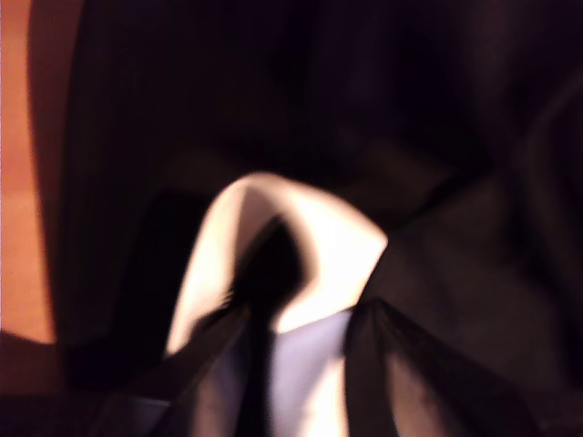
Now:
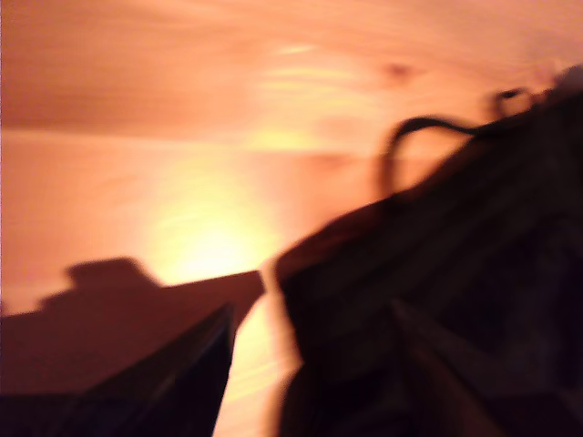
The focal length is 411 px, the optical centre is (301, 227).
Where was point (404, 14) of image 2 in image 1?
out of view
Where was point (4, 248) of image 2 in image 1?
out of view
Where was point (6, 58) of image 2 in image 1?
out of view
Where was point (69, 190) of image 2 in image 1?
out of view
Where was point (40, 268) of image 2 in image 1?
out of view
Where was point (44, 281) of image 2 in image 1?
out of view
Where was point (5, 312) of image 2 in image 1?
out of view
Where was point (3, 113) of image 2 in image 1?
out of view
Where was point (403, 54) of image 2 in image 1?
out of view
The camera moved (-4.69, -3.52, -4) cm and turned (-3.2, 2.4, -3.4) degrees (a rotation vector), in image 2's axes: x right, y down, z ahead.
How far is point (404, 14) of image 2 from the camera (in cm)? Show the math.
In image 1: out of view, so can't triangulate
Depth by eye ≈ 22.2 cm
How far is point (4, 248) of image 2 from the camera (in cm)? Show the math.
In image 1: out of view, so can't triangulate
Depth by eye ≈ 12.8 cm
